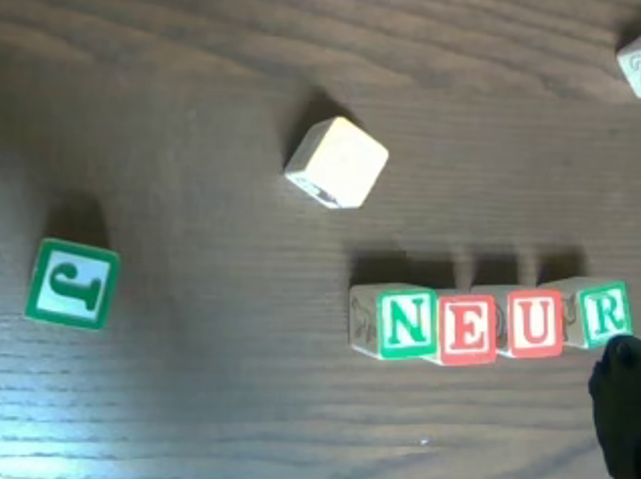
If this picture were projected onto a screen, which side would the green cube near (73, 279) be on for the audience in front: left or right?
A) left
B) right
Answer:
A
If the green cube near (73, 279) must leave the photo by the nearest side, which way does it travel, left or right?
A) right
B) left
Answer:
B
